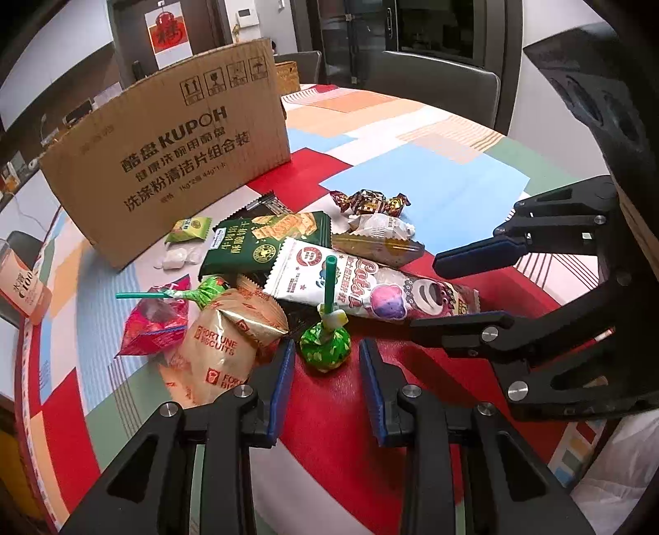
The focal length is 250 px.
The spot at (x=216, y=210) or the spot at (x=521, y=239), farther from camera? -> the spot at (x=216, y=210)
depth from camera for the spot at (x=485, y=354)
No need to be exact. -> roughly 0.08 metres
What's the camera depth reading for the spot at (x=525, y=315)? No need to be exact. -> roughly 0.13 metres
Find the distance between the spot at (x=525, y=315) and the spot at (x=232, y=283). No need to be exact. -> roughly 0.19 metres
